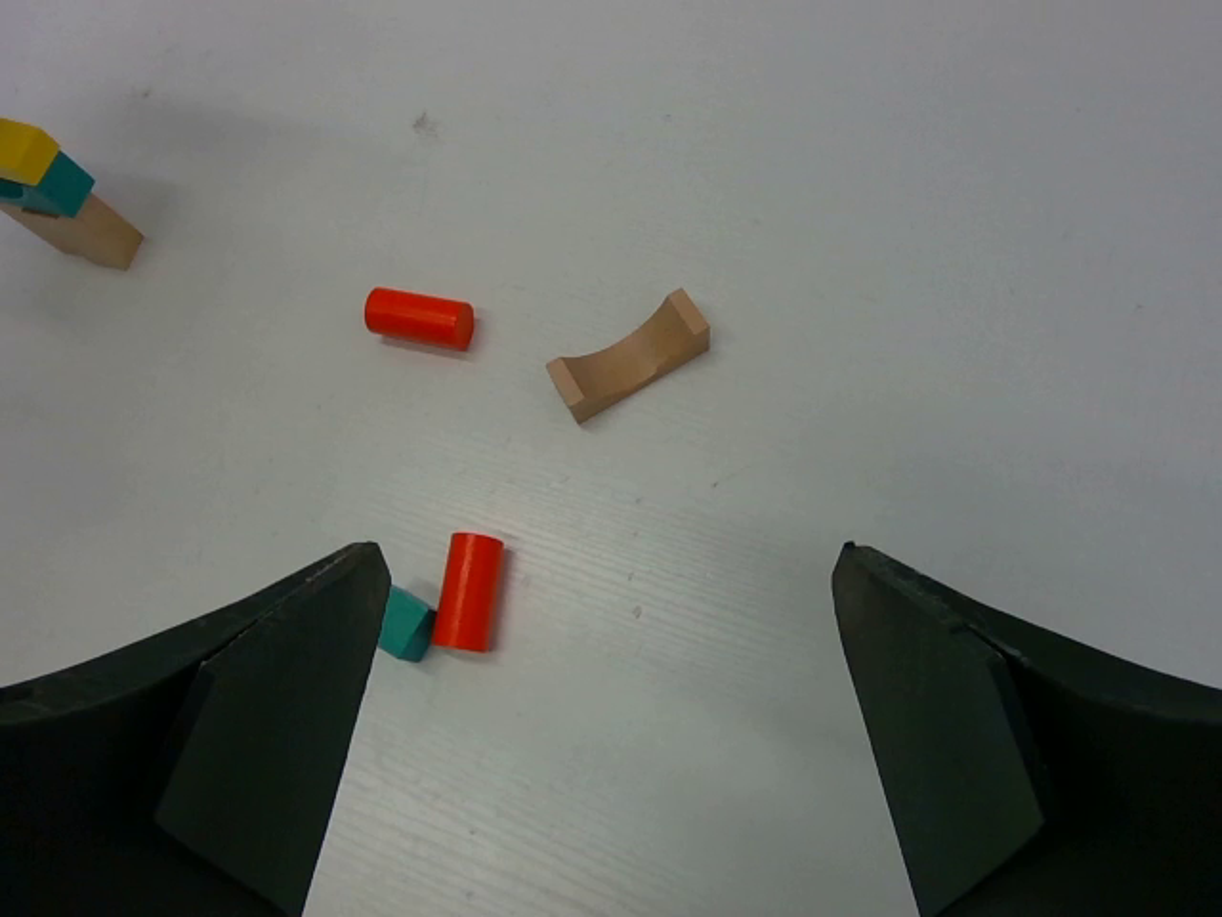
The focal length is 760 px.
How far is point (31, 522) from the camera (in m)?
0.384
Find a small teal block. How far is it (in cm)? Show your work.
Location: (409, 619)
Opposite edges: (399, 658), (414, 597)
Span in the image = √((414 − 399)² + (658 − 597)²) = 63 px
Actual span ≈ 2.6 cm
Distance from the camera = focal length × actual span ÷ span in the image = 760 × 2.6 ÷ 63 = 31.4 cm
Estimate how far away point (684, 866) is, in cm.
29.8
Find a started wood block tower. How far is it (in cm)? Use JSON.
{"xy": [48, 195], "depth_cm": 36.5}
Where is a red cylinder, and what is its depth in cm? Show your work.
Location: (472, 564)
Opposite edges: (460, 649), (481, 534)
Span in the image = √((481 − 460)² + (649 − 534)²) = 117 px
Actual span ≈ 4.9 cm
Distance from the camera = focal length × actual span ÷ span in the image = 760 × 4.9 ÷ 117 = 31.8 cm
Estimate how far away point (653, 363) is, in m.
0.359
